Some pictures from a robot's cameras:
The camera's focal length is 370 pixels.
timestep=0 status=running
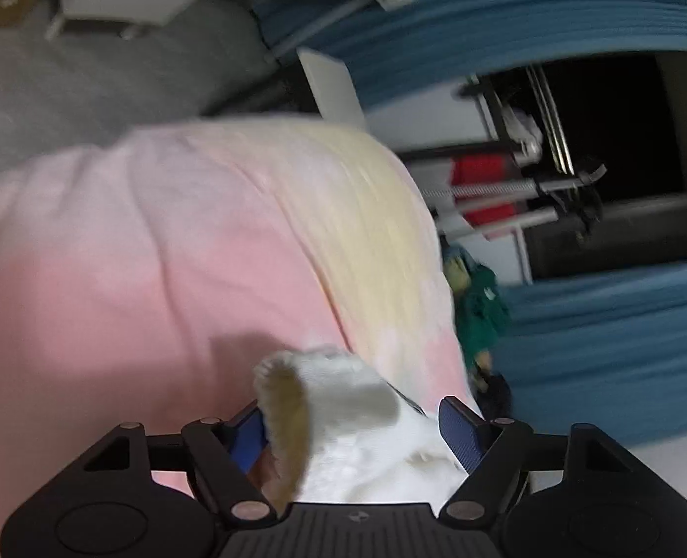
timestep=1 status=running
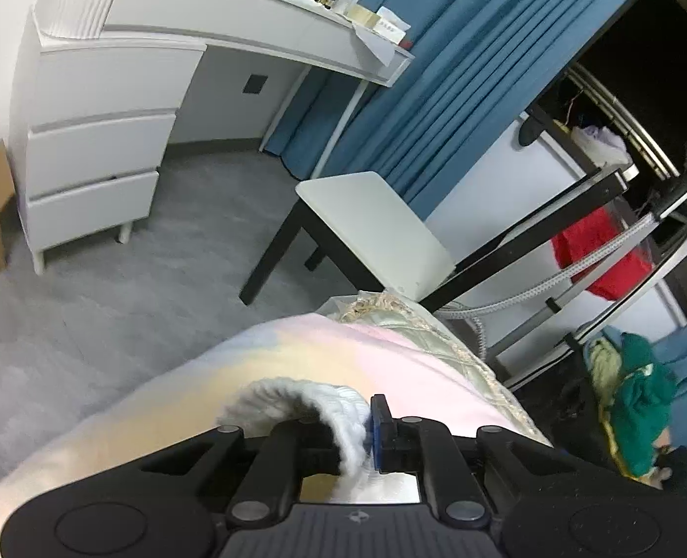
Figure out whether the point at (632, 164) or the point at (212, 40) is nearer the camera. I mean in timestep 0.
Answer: The point at (212, 40) is nearer the lens.
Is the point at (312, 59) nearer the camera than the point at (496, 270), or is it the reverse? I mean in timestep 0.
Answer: The point at (312, 59) is nearer the lens.
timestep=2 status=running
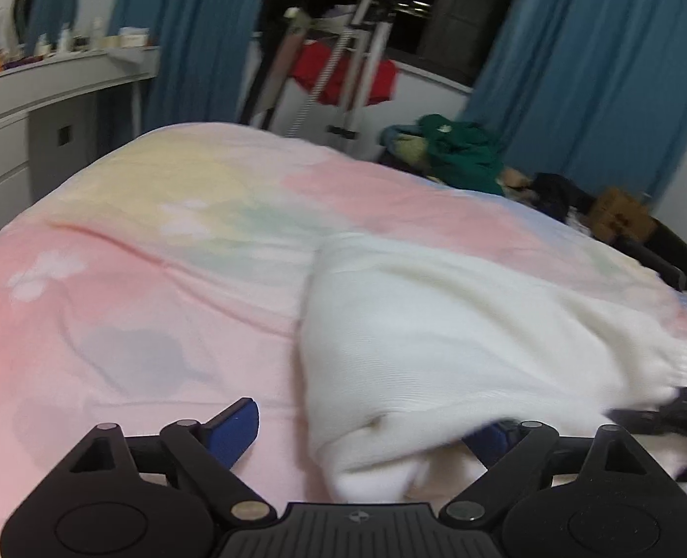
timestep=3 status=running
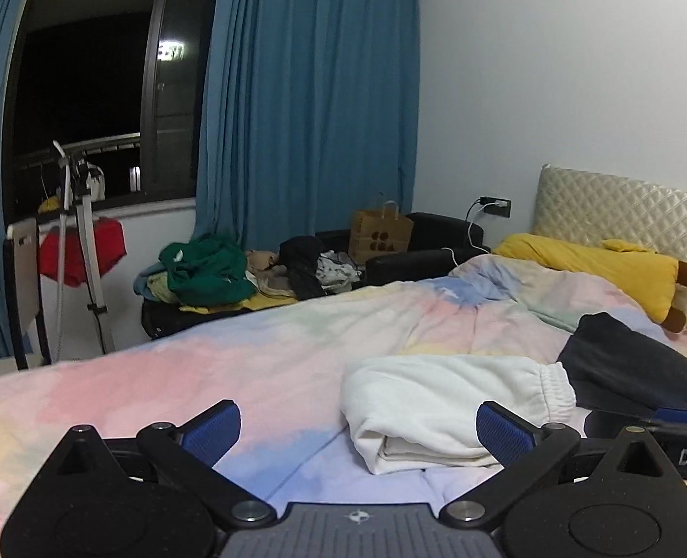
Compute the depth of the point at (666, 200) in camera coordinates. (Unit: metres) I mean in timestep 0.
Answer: It's 1.40 meters away.
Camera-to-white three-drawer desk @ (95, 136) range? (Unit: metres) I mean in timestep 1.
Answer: Close to 0.63 meters.
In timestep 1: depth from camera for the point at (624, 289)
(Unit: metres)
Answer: Depth: 0.83 meters.
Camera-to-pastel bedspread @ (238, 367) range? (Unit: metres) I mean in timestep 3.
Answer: Roughly 0.76 meters from the viewpoint.
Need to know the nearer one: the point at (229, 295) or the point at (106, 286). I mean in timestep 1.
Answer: The point at (106, 286).
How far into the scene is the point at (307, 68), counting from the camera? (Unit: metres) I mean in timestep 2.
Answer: The depth is 1.24 meters.
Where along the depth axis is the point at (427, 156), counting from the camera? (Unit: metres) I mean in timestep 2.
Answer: It's roughly 1.35 meters from the lens.
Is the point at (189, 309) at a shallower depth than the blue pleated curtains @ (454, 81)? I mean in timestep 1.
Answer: Yes
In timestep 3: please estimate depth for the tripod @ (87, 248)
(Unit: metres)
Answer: Roughly 1.17 meters from the viewpoint.
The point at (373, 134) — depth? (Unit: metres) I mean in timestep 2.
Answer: Approximately 1.73 meters.
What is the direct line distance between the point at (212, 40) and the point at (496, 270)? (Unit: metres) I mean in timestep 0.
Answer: My estimate is 1.74 meters.
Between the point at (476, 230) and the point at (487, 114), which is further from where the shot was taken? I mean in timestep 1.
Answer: The point at (476, 230), it's more distant.
